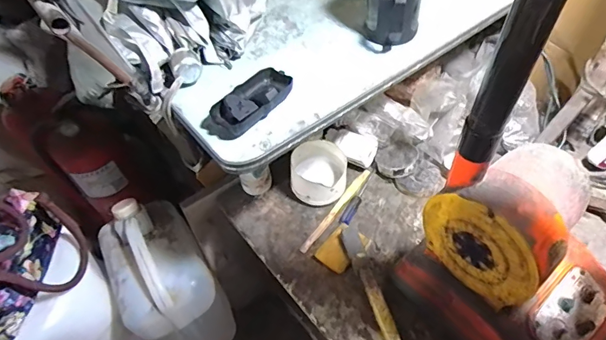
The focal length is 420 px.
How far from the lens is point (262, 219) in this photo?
65.9 centimetres

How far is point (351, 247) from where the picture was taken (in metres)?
0.59

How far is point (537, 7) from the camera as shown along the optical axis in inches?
10.67

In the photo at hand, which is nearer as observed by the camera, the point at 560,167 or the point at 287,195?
the point at 560,167

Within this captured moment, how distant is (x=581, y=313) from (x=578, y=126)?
349mm

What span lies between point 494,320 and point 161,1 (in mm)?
554

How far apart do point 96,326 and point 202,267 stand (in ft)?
0.62

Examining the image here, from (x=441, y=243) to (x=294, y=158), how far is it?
280 millimetres

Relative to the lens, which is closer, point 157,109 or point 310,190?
point 157,109

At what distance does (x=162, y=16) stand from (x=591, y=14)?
684mm

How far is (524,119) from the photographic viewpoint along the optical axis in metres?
0.69

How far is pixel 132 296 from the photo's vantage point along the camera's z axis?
2.298 ft

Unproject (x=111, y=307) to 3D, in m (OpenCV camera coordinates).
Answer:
(-0.336, 0.242, 0.753)

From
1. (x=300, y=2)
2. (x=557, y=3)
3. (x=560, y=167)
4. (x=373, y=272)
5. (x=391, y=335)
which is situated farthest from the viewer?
(x=300, y=2)

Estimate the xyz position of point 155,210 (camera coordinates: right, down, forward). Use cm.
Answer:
(-28.5, 7.8, 82.8)

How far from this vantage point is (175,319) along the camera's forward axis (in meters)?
0.70

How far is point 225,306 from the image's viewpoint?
832 millimetres

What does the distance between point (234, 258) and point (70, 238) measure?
0.959 ft

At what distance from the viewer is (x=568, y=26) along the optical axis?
2.364ft

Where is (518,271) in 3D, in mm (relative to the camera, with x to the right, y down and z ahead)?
(202, 96, 387)

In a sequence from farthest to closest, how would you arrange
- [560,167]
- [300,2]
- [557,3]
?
[300,2] → [560,167] → [557,3]

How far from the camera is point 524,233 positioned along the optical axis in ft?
1.21

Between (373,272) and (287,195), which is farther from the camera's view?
(287,195)
